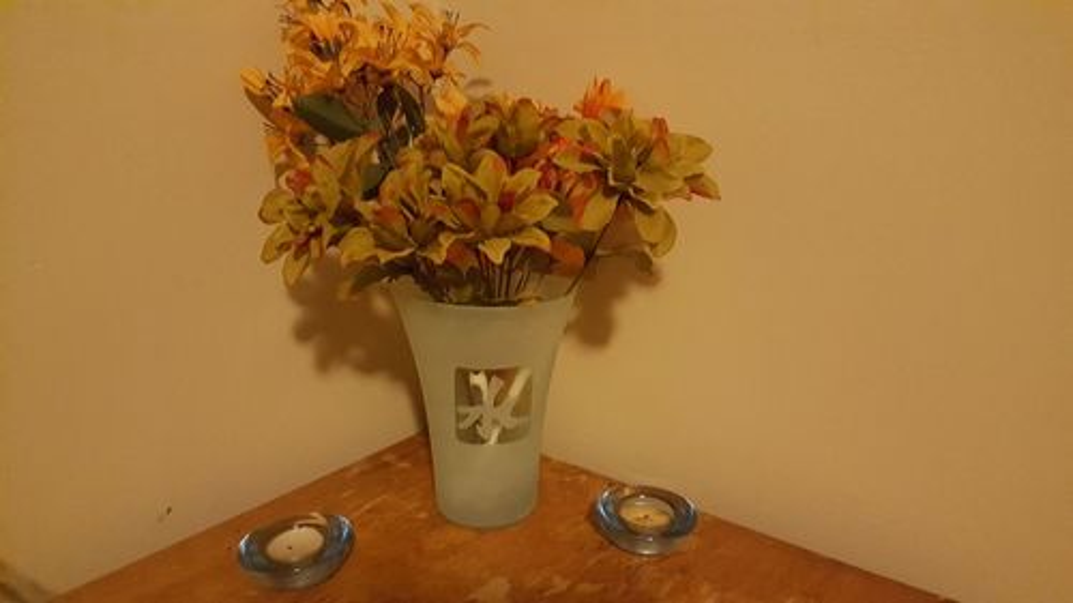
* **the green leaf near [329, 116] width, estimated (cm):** 3.1
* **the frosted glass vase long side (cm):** 18.9
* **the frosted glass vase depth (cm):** 80.1
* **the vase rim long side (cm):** 15.3
